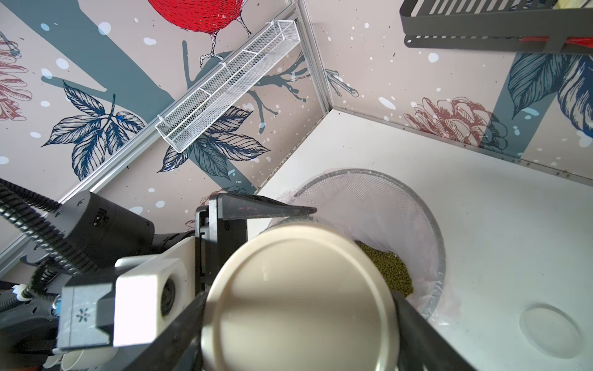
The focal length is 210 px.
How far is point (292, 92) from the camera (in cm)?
79.5
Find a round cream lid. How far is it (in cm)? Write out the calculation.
Position in the image: (299, 311)
Edges: (207, 297), (391, 297)
Span in the image = 391 - 207 = 184 px
Real span ≈ 7.4 cm
Distance = focal length · real span / span in the image = 210 · 7.4 / 184 = 8.4 cm
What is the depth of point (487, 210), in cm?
47.8
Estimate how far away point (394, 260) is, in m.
0.476
